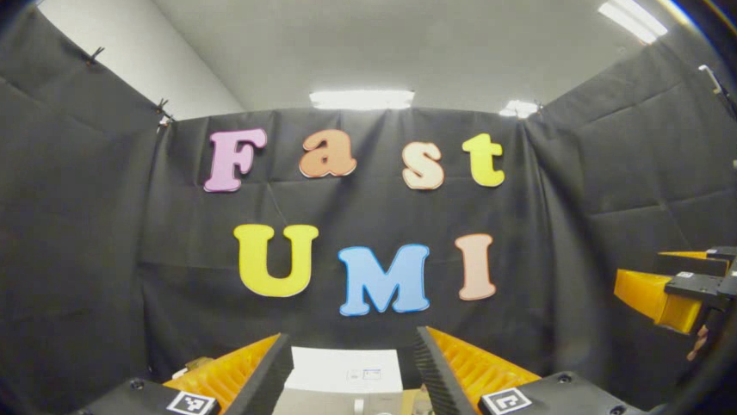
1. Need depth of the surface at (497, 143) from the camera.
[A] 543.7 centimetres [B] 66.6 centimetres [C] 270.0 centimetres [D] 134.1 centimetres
D
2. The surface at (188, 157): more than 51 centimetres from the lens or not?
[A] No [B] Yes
B
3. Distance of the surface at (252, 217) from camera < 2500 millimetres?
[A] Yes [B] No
A
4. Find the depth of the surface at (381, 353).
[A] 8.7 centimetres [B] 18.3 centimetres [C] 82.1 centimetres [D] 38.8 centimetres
C
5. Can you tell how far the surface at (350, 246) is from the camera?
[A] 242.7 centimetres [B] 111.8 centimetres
B
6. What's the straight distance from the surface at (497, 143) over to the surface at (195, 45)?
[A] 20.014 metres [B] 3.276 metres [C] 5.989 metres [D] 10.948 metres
B
